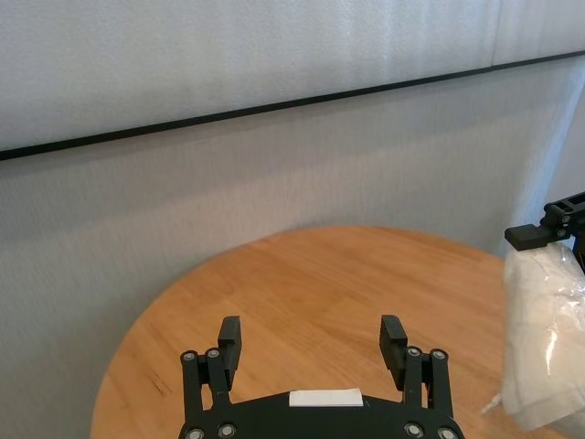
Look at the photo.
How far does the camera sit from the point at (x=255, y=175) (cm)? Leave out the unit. 64.9
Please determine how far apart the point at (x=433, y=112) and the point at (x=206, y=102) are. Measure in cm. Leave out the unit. 52.2
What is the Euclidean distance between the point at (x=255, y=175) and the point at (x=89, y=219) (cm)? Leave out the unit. 27.8
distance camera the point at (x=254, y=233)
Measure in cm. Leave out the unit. 69.4
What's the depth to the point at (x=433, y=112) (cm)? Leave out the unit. 80.0
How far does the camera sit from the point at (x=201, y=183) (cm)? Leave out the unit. 60.5
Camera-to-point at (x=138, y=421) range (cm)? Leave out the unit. 37.3
